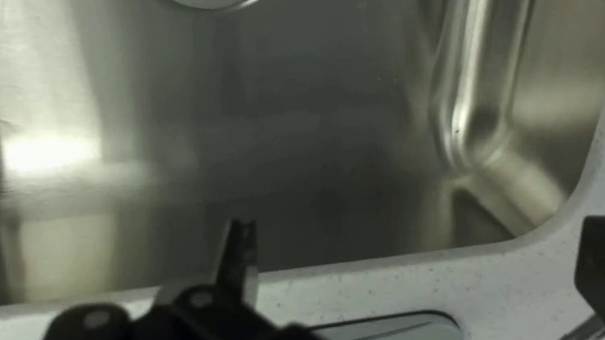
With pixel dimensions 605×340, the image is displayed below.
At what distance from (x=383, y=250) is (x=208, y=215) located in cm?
12.2

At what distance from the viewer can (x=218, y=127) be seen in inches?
16.52

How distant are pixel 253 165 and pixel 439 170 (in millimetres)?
139

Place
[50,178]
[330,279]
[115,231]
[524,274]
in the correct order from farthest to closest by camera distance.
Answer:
[50,178]
[115,231]
[524,274]
[330,279]

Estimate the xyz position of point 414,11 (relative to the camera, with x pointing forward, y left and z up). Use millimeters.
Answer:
(411, -77, 109)

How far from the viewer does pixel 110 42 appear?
0.384 metres

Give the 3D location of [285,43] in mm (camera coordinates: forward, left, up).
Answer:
(405, 11, 86)

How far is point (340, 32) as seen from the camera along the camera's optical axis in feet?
1.341

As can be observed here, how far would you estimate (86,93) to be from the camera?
398 millimetres

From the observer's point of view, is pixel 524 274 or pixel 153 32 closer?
pixel 524 274

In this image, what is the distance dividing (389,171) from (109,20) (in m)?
0.222

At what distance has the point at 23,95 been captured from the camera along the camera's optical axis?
39.0 cm

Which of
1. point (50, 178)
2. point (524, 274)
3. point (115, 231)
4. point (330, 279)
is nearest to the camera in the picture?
point (330, 279)

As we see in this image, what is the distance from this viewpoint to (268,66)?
16.14 inches

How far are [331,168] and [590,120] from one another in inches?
7.11

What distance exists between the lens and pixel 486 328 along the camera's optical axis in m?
0.377

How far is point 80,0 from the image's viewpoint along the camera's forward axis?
369 millimetres

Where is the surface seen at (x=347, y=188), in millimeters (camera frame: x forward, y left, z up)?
(444, -33, -14)

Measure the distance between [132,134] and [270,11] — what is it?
0.127m

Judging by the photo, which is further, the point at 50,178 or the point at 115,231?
the point at 50,178

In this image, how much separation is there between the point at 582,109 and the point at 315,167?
7.22 inches

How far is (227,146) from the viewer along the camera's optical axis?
0.425 metres

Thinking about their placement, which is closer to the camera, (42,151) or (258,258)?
(258,258)
